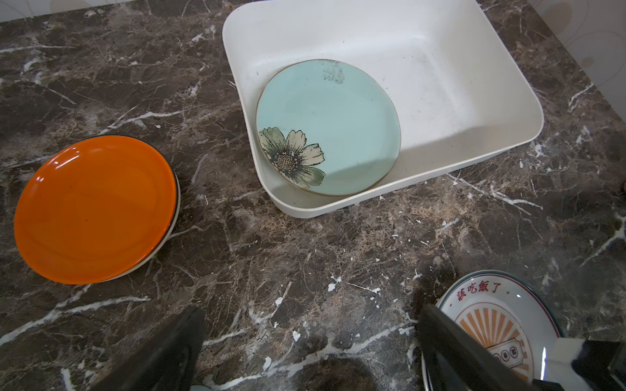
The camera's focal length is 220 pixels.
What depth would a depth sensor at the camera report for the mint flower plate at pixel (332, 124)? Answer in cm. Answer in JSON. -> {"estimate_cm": 30.5}
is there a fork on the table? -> No, there's no fork in view.
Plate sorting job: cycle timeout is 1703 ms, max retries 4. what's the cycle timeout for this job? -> The cycle timeout is 1703 ms.
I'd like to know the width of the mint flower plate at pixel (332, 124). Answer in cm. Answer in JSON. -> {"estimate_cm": 19.0}
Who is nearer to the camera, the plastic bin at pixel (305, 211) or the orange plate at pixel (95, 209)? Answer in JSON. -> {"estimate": "plastic bin"}
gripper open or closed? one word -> Open
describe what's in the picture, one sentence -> A wrist-camera view of a dark marbled surface with a white bin holding a mint plate with a flower, an orange plate on the left, and a sunburst-patterned plate at lower right.
